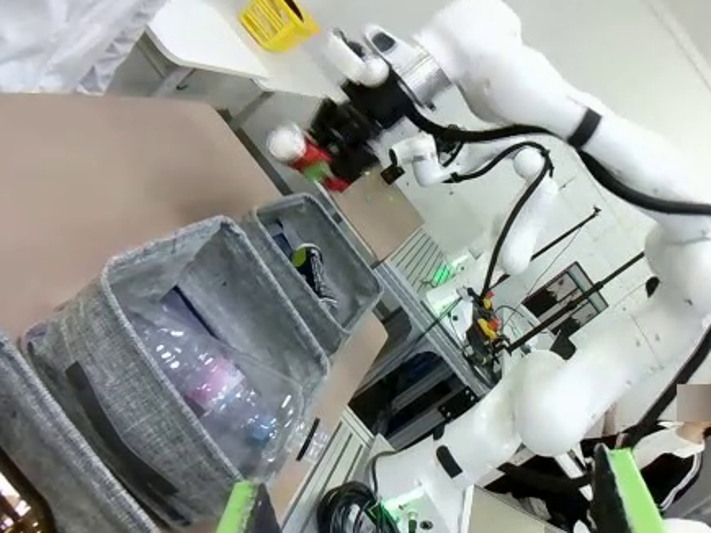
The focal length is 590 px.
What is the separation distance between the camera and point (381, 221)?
229.9 cm

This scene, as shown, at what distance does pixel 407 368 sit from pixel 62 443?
203.4 cm

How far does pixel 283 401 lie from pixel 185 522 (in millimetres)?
237

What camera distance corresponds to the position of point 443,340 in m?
1.913

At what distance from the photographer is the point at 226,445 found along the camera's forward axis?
0.566 meters

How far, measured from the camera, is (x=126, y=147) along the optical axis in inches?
31.21

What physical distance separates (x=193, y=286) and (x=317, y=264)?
0.306 m

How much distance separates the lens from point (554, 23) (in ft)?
9.379

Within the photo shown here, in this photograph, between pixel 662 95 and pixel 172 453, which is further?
pixel 662 95

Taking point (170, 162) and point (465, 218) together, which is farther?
point (465, 218)

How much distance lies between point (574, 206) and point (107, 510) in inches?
113.72

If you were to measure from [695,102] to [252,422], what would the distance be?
304.7 centimetres

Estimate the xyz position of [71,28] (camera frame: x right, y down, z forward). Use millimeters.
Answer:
(-400, -338, 722)

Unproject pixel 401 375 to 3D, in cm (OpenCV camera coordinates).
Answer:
(18.0, 43.1, 232.1)

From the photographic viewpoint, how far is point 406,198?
297.8cm

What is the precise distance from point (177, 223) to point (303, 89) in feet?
5.597

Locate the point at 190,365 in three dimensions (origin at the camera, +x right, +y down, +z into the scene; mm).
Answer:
(-162, 94, 557)

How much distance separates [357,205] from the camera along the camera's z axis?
2.176m

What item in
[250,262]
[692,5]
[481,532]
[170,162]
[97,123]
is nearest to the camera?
[250,262]

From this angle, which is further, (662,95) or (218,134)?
(662,95)

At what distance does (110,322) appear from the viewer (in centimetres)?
40.9

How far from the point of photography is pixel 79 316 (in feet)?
1.369

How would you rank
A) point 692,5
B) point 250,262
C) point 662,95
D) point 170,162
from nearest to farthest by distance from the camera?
point 250,262
point 170,162
point 692,5
point 662,95
